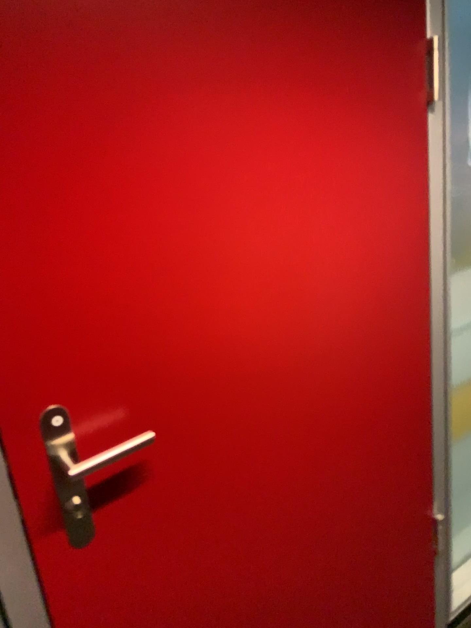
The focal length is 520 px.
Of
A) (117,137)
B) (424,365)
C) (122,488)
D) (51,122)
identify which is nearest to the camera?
(51,122)

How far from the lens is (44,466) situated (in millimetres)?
735

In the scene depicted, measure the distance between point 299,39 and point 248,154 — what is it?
0.72 feet

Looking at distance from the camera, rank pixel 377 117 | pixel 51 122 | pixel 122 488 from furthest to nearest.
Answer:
pixel 377 117 > pixel 122 488 > pixel 51 122

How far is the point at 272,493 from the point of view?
1010 mm

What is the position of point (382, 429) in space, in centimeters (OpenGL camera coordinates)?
(34, -28, -118)

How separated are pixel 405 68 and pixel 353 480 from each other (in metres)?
0.87

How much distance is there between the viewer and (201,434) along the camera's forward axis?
0.89 m

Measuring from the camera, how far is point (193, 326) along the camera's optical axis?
33.3 inches

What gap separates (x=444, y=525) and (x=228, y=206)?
110cm

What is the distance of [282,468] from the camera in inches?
39.9

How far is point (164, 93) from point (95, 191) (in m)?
0.18

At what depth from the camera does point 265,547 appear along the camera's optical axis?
1.02 metres

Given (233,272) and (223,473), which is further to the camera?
(223,473)

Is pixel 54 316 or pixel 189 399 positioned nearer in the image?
pixel 54 316

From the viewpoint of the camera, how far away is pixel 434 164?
3.69 ft

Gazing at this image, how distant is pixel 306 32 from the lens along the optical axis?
2.87 ft

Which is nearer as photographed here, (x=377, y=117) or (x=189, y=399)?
(x=189, y=399)

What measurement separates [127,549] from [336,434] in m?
0.48

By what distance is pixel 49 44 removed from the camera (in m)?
0.65

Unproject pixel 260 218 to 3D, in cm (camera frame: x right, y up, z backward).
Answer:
(4, 15, -89)

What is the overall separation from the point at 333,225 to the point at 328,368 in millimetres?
284

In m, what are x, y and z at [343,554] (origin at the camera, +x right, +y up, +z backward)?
(0.25, -0.56, -1.17)
